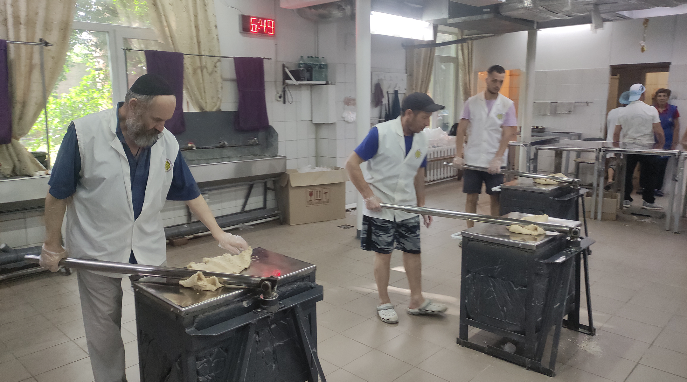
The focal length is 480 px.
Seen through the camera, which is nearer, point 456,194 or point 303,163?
point 303,163

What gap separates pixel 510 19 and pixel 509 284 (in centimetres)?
413

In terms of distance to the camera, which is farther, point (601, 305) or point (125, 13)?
point (125, 13)

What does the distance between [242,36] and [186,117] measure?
3.81ft

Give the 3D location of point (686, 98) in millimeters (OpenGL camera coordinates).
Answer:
(4919, 1320, -6848)

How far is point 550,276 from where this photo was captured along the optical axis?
8.02 ft

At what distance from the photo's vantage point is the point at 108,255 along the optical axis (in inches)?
75.5

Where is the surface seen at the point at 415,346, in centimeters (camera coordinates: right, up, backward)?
(42, -89, -275)

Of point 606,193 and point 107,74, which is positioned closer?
point 107,74

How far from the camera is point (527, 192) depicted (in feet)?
12.0

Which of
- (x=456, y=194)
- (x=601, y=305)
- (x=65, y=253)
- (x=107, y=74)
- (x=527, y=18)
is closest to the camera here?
(x=65, y=253)

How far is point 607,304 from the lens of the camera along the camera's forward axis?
3309 mm

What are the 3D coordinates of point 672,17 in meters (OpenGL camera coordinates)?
(4.74, 2.49, -6.87)

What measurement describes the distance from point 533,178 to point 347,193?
290cm

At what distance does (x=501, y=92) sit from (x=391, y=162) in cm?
689

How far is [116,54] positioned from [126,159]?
328 cm

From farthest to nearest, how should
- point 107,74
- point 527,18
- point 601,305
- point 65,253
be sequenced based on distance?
point 527,18 → point 107,74 → point 601,305 → point 65,253

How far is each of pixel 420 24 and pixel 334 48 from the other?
42.6 inches

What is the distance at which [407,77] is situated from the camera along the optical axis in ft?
25.3

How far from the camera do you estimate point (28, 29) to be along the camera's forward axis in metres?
3.91

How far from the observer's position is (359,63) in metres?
4.50

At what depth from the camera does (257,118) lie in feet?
17.8

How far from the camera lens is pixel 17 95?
12.7 ft
